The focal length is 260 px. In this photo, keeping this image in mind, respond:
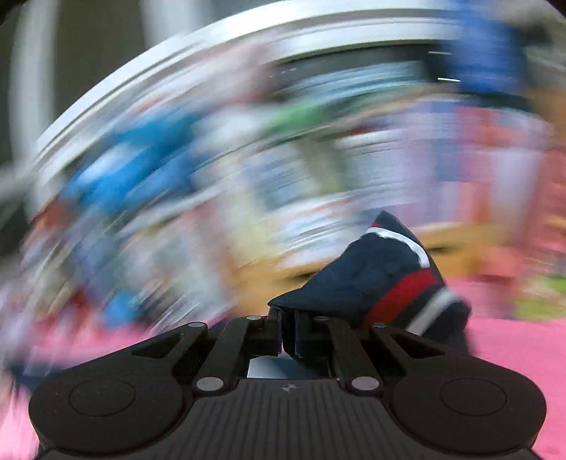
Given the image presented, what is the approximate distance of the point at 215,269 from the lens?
0.443 meters

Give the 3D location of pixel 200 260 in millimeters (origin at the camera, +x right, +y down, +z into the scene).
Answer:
(-163, 33, 474)

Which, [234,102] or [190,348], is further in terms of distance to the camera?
[234,102]

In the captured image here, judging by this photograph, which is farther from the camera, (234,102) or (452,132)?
(234,102)

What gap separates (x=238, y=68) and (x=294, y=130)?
167 mm

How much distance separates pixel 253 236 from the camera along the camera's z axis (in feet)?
1.585

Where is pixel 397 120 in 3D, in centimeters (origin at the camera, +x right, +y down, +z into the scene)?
(16.7, -18.7, 35.9)

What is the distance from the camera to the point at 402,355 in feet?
0.217

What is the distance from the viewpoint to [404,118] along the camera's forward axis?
358mm

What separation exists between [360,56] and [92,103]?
67.5 cm

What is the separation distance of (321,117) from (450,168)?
233 millimetres

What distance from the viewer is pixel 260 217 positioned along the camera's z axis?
18.53 inches

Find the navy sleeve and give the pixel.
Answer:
(371, 280)

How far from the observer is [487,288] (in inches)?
12.82

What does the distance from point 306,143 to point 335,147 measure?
5.1cm

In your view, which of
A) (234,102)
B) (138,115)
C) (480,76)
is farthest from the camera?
(234,102)

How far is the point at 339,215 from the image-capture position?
393 millimetres

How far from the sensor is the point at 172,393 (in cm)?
5.0
